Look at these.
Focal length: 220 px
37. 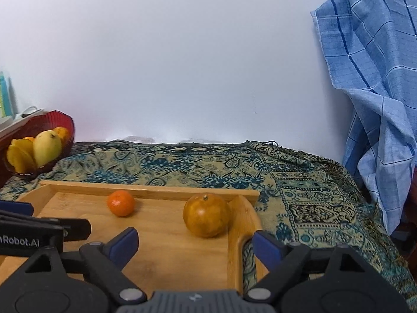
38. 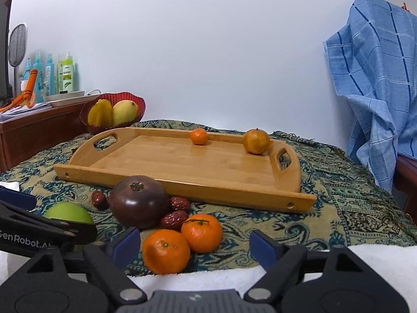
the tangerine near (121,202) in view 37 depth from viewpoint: 0.275 metres
